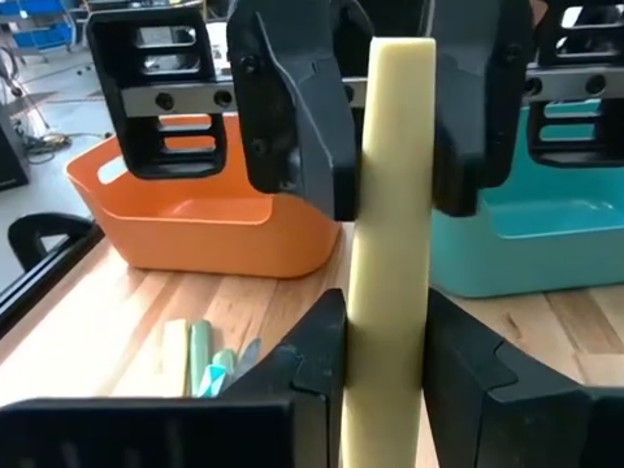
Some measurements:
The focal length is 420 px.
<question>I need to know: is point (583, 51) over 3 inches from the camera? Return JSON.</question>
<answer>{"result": true}</answer>
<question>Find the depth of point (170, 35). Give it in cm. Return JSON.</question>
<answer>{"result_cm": 15.1}</answer>
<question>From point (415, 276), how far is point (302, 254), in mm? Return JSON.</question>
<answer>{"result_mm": 330}</answer>
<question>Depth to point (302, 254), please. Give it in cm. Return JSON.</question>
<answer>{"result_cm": 41.7}</answer>
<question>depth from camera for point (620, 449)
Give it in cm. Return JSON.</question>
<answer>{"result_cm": 3.6}</answer>
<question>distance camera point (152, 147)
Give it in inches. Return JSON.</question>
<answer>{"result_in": 6.7}</answer>
